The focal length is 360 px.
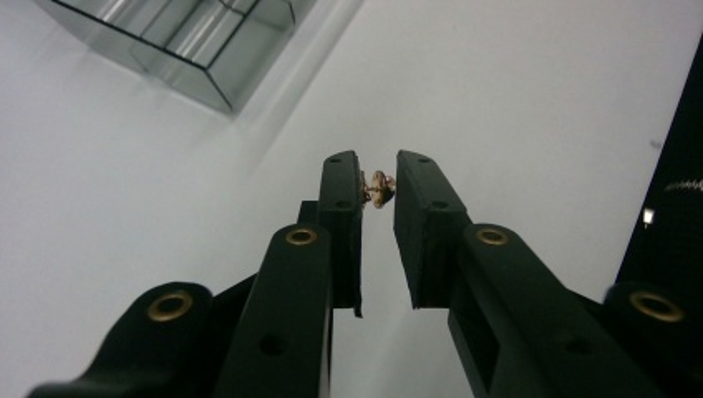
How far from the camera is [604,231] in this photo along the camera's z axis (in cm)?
16.4

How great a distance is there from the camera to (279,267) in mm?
66

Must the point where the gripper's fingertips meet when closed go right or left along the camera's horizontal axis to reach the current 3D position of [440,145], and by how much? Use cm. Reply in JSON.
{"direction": "right", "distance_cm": 3.5}

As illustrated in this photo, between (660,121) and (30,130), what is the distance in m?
0.338

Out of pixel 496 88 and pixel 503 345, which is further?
pixel 496 88

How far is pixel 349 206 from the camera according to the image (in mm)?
82

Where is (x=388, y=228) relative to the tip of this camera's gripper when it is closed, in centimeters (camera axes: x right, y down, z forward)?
(0.8, 1.2, 6.1)

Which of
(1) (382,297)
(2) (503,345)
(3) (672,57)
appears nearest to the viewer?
(2) (503,345)

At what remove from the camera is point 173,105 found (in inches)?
7.96

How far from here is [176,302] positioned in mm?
62

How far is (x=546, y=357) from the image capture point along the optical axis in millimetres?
49

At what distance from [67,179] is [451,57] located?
22.0cm

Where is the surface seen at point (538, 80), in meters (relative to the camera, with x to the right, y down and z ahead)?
(0.098, -0.063, 0.189)

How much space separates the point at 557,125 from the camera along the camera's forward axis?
181mm

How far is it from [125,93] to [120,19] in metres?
0.053

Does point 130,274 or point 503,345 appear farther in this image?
point 130,274

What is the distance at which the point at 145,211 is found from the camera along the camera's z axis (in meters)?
0.185

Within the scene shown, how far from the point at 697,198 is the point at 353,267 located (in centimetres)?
17.5

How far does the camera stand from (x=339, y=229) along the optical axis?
0.080 metres

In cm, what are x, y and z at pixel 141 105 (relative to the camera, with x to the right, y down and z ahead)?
(-12.0, -5.4, 20.4)

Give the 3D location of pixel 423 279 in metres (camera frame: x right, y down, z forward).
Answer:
(0.016, 0.018, 0.082)

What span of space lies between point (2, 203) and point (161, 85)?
10.4 centimetres

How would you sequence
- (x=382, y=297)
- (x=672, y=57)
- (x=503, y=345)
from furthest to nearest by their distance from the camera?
(x=672, y=57)
(x=382, y=297)
(x=503, y=345)

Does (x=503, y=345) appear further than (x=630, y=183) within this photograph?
No

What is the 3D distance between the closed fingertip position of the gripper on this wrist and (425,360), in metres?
0.082

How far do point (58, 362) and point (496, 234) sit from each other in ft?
0.660

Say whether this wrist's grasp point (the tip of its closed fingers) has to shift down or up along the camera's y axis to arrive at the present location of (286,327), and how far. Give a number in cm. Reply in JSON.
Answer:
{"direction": "down", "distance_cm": 1.7}
